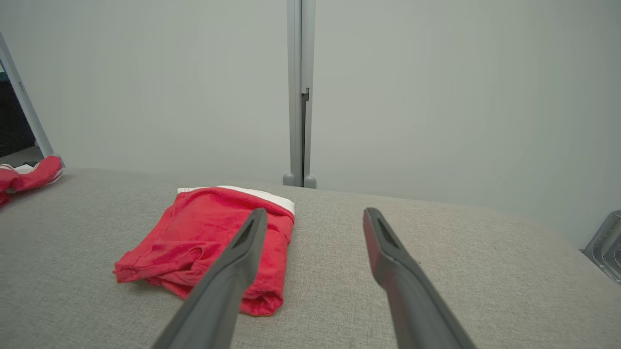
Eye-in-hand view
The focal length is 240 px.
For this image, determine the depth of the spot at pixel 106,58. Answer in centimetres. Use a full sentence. The spot at pixel 106,58 has a depth from the camera of 71.3 cm.
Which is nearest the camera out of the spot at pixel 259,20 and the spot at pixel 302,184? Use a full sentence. Looking at the spot at pixel 259,20 and the spot at pixel 302,184, what sits nearer the lens is the spot at pixel 259,20.
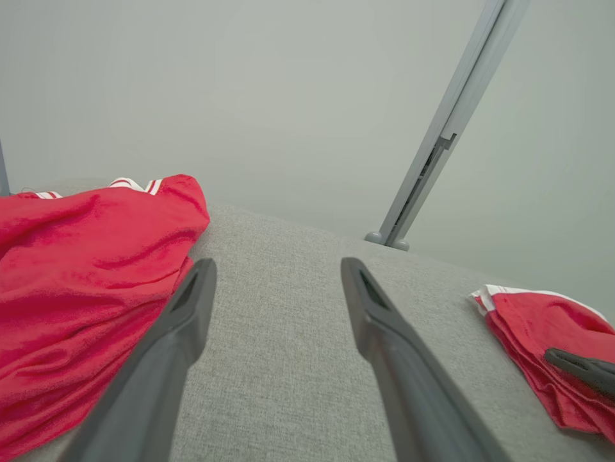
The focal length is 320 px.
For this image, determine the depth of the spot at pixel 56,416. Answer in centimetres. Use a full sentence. The spot at pixel 56,416 has a depth from the camera of 14.3 cm.
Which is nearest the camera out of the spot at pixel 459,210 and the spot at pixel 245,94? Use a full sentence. Looking at the spot at pixel 459,210 and the spot at pixel 245,94, what sits nearer the lens is the spot at pixel 245,94.
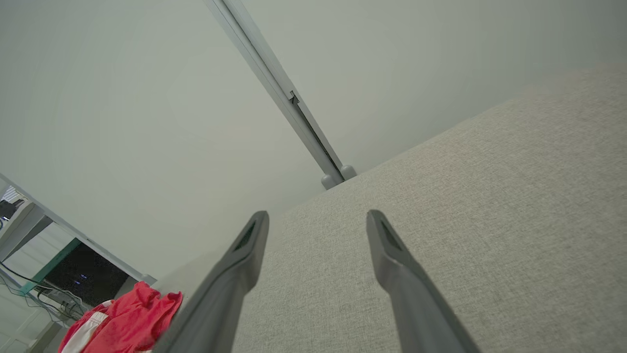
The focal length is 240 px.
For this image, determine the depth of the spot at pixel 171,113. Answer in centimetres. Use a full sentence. The spot at pixel 171,113 has a depth from the camera of 68.3 cm.
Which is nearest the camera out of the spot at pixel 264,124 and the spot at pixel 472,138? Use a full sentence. Looking at the spot at pixel 264,124 and the spot at pixel 472,138, what sits nearer the lens is the spot at pixel 472,138.
